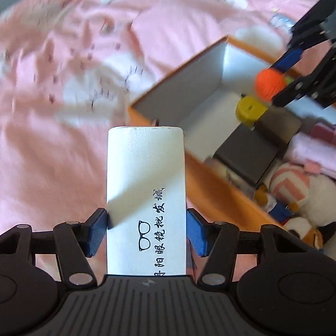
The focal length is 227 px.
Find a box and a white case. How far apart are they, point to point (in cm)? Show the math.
Box: pixel (223, 181), depth ≈ 18.2 cm
White case: pixel (145, 199), depth ≈ 13.3 cm
Difference in the image plane ≈ 6.4 cm
Depth difference = 18.2 − 13.3 = 4.9 cm
Straight-line distance = √(difference in the image plane² + depth difference²) = √(6.4² + 4.9²) = 8.1 cm
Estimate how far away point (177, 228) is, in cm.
12.8
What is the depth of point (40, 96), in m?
0.373
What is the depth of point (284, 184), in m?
0.231
